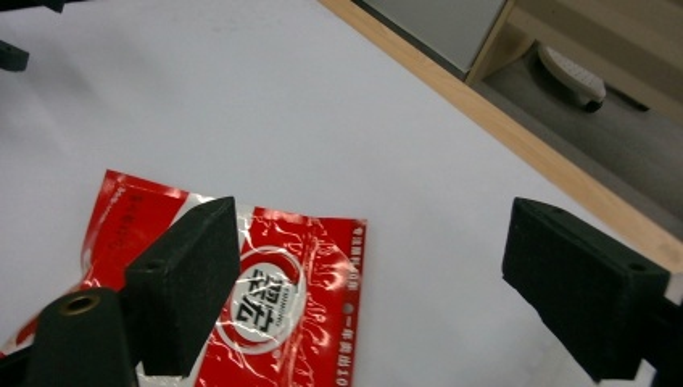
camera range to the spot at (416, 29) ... 159 centimetres
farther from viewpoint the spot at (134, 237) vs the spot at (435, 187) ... the spot at (435, 187)
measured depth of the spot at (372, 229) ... 32 centimetres
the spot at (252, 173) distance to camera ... 34 centimetres
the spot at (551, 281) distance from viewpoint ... 8 centimetres
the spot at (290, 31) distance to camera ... 49 centimetres
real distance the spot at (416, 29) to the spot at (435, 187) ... 145 centimetres
